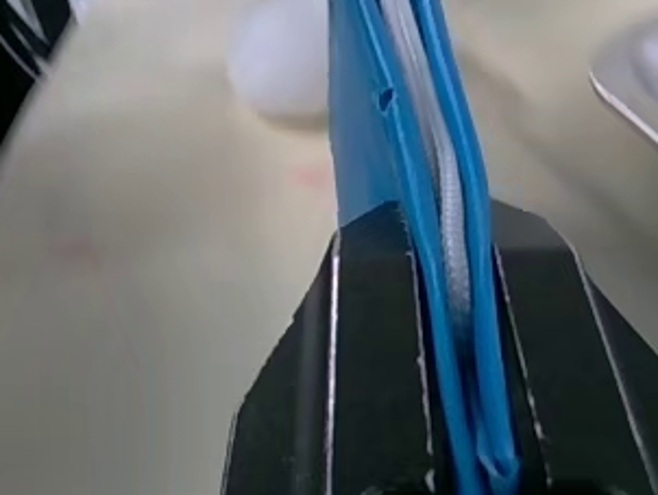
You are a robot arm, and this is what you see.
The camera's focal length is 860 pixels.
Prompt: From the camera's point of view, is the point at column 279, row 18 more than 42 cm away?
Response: No

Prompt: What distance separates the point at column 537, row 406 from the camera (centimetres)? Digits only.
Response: 6.3

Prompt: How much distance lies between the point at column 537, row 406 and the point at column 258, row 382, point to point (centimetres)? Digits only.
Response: 2.1

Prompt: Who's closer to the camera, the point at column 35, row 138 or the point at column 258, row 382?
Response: point at column 258, row 382

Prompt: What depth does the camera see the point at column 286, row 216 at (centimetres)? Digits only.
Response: 26.7

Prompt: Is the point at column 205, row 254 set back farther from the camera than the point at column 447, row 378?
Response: Yes

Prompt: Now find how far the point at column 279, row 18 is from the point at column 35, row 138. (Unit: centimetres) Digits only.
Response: 13.4

